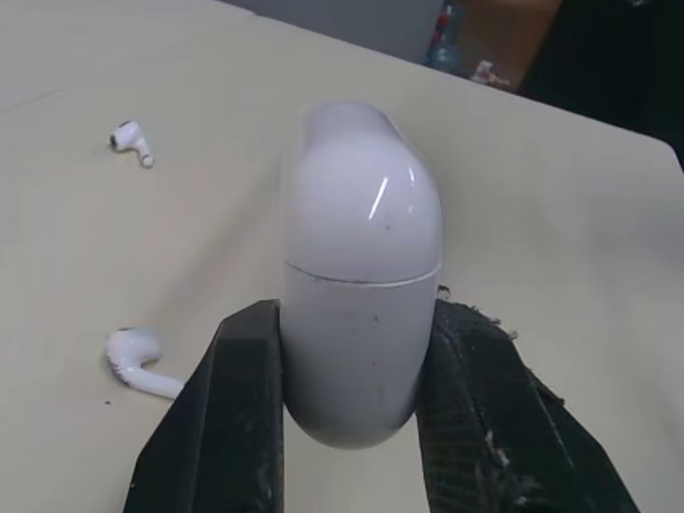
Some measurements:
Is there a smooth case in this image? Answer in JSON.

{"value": true}

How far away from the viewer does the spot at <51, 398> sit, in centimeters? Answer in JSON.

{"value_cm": 17.7}

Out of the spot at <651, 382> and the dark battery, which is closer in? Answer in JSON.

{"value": null}

